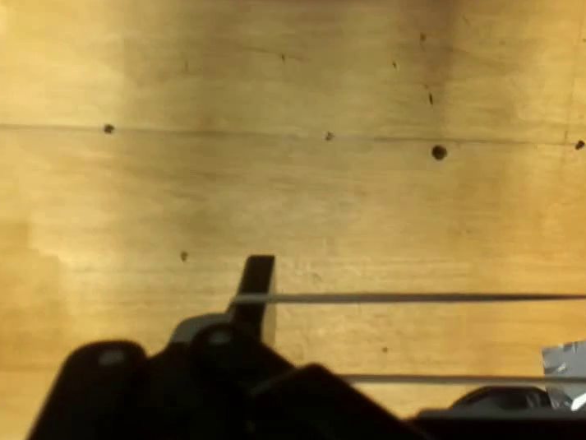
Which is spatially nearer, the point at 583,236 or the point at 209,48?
the point at 209,48

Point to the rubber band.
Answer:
(428, 297)

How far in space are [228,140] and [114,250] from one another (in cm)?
9.7

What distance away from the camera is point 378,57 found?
13.75 inches

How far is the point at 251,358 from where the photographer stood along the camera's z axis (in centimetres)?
11.0

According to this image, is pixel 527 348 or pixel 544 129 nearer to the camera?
pixel 544 129

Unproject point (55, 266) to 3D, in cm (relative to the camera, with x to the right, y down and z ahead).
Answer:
(-14.3, 2.7, 37.4)

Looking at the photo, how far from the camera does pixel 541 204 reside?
0.380 meters

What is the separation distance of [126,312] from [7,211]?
0.299 feet

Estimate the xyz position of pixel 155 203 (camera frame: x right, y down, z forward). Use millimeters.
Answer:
(-82, -10, 367)

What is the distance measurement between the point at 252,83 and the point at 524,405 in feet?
0.907

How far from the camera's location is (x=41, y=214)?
36.5 cm

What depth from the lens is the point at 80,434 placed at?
9.1cm

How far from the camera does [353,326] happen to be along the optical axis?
0.392 meters

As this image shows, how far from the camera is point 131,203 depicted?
36.6 centimetres

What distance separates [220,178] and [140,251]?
67 millimetres

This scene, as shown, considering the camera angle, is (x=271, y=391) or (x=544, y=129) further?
(x=544, y=129)

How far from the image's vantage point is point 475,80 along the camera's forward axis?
14.02 inches
